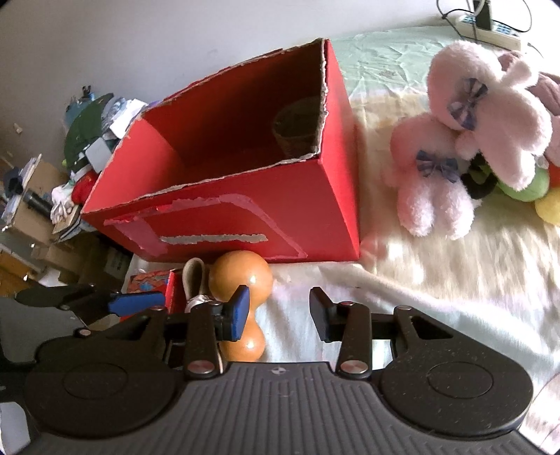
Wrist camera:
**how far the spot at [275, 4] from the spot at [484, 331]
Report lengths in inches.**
My estimate is 27.9 in.

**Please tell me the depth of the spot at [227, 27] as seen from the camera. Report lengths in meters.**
Around 0.524 m.

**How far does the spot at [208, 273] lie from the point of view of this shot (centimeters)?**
Depth: 22.7 cm.

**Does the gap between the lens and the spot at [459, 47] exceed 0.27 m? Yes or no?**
No.

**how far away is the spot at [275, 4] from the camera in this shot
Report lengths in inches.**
Looks like 17.9 in.

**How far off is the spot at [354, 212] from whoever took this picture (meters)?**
0.214 m, roughly.

